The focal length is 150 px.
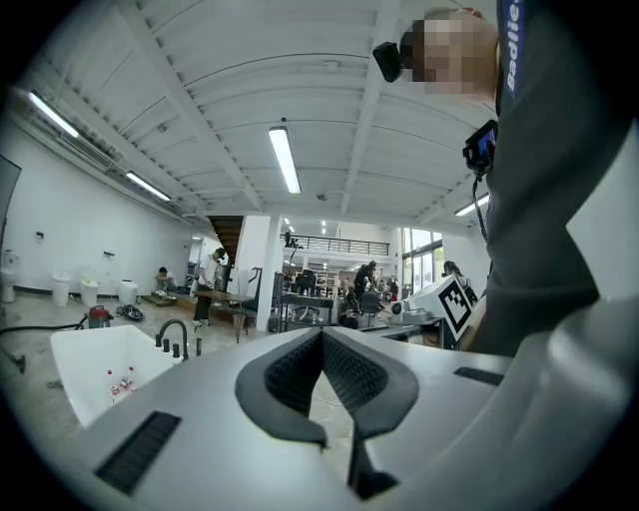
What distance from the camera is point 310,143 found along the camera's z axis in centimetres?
175.6

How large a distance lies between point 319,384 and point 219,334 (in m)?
2.041

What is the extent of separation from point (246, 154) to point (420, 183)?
2.925 metres

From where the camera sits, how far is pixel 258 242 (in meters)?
4.046

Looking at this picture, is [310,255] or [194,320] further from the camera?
[310,255]

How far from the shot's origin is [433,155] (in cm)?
155.1

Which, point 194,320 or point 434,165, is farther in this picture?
point 194,320

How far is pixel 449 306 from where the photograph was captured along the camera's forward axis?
0.147 meters

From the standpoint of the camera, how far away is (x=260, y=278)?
3.656 metres

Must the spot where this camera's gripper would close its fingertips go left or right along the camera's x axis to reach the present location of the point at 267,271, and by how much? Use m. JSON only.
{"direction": "left", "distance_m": 1.185}

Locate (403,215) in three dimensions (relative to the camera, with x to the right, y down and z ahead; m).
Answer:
(2.111, -0.981, 3.410)

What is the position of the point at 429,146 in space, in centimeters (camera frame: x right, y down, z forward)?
(143.2, -140.4, 143.7)

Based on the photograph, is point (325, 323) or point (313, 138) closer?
point (313, 138)

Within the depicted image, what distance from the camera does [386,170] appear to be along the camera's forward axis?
81.37 inches

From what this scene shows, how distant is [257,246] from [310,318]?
2428 mm

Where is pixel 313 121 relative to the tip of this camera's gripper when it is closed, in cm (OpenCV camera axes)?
(-8.1, -161.0, 130.9)

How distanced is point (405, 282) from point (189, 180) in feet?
28.519

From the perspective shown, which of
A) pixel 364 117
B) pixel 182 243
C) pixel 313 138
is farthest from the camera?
pixel 182 243

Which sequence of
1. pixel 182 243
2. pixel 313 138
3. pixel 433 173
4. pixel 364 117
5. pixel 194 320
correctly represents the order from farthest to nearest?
pixel 182 243 > pixel 194 320 > pixel 433 173 > pixel 313 138 > pixel 364 117

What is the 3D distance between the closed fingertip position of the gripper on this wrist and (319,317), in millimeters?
3248

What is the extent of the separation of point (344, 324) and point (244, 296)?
2.128 metres

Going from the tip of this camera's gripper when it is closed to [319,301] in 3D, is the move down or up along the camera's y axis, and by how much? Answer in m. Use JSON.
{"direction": "down", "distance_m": 0.861}

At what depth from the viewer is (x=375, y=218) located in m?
3.443

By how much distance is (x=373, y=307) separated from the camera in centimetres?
280.5

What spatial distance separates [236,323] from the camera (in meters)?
2.758

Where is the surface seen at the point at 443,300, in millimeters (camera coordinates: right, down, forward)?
(153, 57, 149)

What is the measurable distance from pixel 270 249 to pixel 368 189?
8.076 feet
